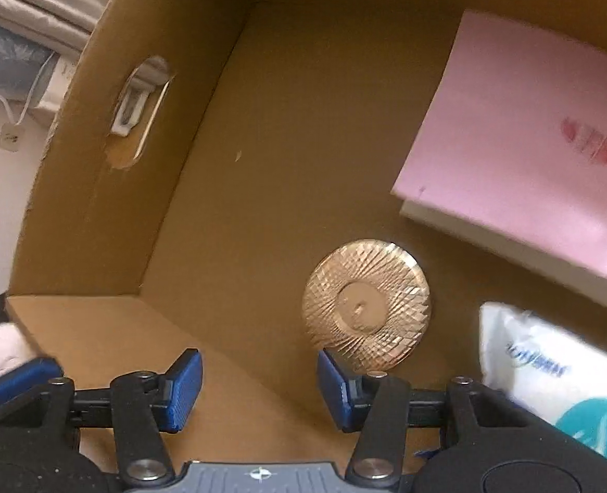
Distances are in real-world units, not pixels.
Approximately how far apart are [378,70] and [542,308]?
15.7cm

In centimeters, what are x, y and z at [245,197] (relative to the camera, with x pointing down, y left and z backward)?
(-3.1, 3.6, -24.1)

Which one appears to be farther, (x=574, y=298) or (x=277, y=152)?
(x=277, y=152)

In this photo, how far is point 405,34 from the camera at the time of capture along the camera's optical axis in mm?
204

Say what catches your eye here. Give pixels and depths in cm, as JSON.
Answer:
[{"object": "ribbed gold lid", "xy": [365, 307], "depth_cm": 16.3}, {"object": "pink book", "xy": [539, 138], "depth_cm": 15.4}, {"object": "blue-and-teal tissue pack", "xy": [576, 377], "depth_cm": 11.2}]

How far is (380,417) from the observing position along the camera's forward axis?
0.08 metres

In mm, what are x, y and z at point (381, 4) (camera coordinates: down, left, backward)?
(-149, -52, -205)

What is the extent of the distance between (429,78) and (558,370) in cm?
16.2

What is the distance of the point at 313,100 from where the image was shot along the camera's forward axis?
8.95 inches

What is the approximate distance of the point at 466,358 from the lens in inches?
6.77

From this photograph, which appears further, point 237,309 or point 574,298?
point 237,309

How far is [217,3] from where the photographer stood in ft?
0.72

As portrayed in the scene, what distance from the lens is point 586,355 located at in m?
0.12

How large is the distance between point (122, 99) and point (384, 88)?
0.15 meters

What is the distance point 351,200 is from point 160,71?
13.9cm

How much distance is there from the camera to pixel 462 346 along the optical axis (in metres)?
0.17

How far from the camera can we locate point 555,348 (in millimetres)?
119
